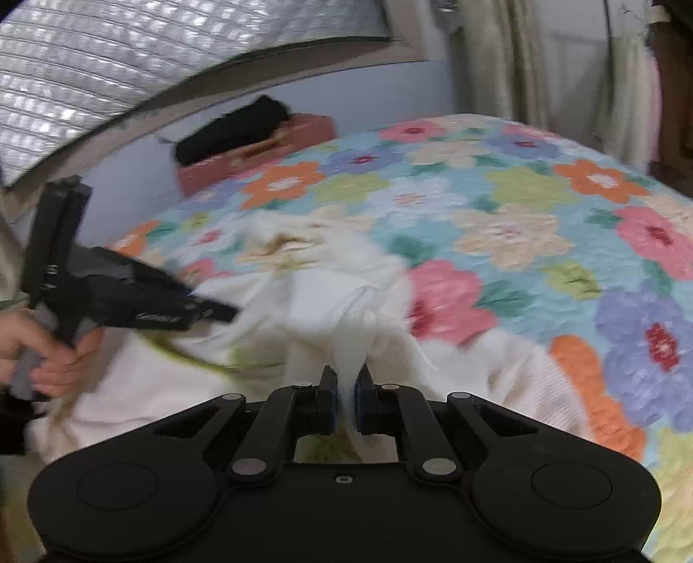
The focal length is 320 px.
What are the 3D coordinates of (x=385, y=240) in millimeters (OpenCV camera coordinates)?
(53, -69, 376)

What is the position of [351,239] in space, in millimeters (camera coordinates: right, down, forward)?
(12, -67, 355)

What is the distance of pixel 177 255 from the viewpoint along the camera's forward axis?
0.471m

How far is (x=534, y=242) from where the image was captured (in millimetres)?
314

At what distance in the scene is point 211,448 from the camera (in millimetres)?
63

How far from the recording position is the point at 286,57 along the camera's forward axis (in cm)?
83.0

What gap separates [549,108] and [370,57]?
29.82 inches

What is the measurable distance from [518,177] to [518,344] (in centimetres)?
35.2

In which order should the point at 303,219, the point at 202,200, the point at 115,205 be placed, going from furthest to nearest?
the point at 115,205
the point at 202,200
the point at 303,219

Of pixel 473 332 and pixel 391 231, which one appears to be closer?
pixel 473 332

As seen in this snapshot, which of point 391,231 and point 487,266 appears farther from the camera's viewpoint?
point 391,231

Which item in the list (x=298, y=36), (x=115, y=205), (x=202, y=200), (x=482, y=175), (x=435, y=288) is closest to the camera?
(x=435, y=288)

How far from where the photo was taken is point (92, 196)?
0.795m

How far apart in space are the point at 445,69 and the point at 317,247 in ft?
4.111

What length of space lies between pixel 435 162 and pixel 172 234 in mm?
494

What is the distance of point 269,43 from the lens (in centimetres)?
69.0

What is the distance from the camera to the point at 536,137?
1.834 ft

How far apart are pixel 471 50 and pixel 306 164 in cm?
83.4

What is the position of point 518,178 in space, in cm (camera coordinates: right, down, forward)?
(28.0, -19.2, 43.2)

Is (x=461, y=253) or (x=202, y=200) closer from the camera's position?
(x=461, y=253)

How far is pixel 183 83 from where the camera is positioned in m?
0.706

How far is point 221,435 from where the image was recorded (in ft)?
0.226

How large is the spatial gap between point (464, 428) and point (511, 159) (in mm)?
571
